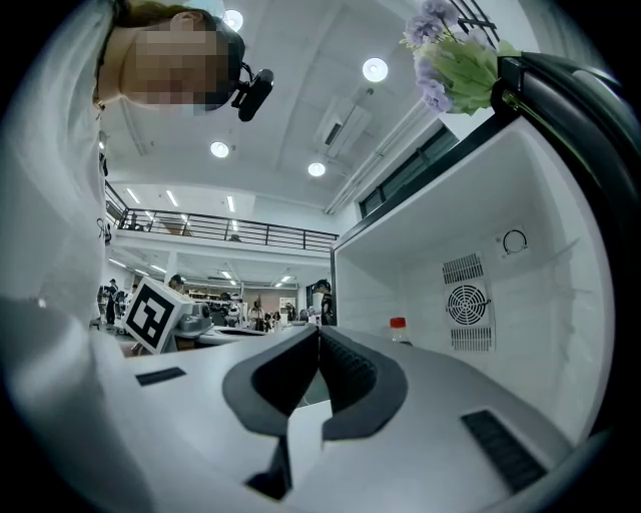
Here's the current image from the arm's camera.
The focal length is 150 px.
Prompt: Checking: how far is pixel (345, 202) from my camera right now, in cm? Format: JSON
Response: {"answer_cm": 512}

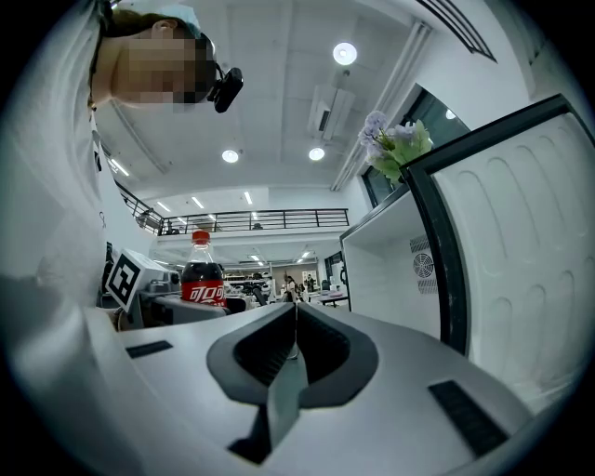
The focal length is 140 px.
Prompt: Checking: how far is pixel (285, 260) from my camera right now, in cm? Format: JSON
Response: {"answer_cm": 583}

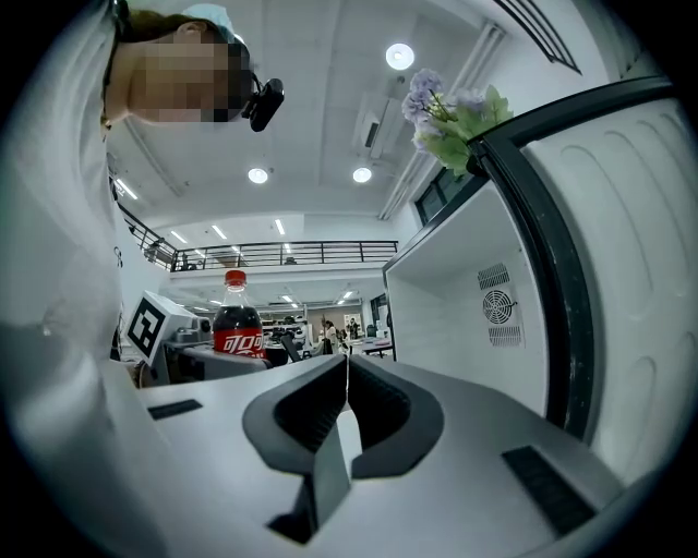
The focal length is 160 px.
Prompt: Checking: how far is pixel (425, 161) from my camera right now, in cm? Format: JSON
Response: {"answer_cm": 338}

